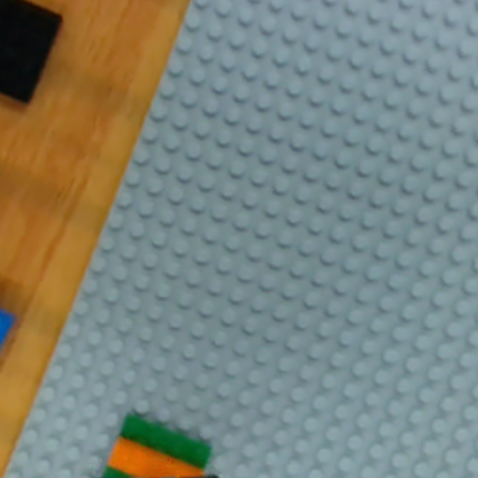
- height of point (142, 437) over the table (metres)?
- It's 0.000 m up.
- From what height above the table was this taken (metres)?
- It's 0.296 m up.
